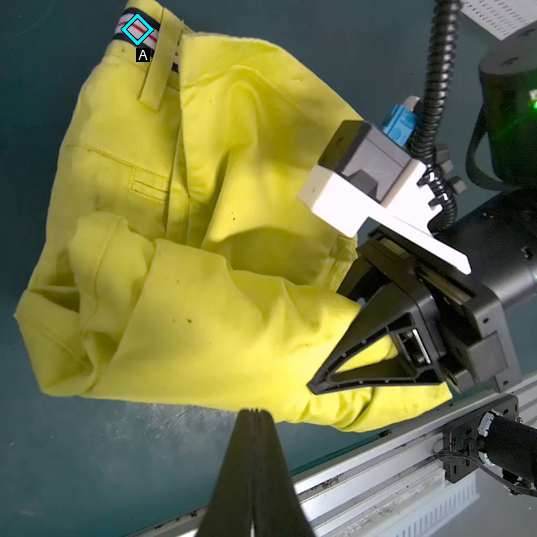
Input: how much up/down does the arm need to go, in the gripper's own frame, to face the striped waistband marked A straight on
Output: 11.9 cm up.
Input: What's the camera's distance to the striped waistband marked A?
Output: About 15.9 cm.
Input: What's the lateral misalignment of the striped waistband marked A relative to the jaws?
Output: 6.2 cm left.
